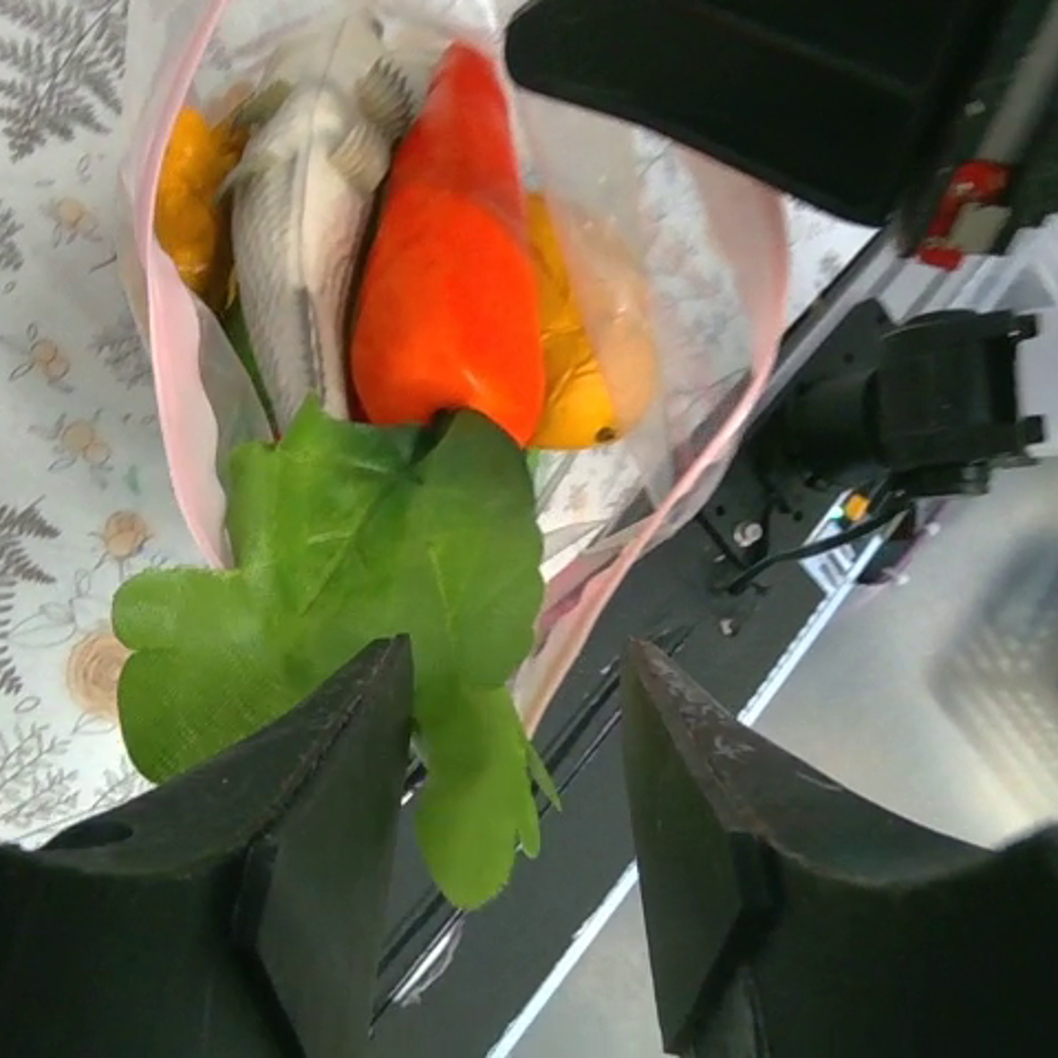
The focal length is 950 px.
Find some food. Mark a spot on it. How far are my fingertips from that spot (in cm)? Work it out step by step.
Where the fingertips would meet: pixel (513, 658), depth ≈ 14.9 cm
Food: pixel (325, 111), depth ≈ 22.9 cm
Forward = object depth - fingertip depth = 22.9 - 14.9 = 8.0 cm
Right of the fingertips ≈ -4.7 cm
Down from the fingertips ≈ -12.2 cm
Distance = sqrt(forward^2 + right^2 + down^2) = sqrt(8.0^2 + (-4.7)^2 + (-12.2)^2) = 15.3 cm
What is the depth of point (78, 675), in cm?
38.5
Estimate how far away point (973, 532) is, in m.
0.632
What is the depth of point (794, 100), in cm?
16.9
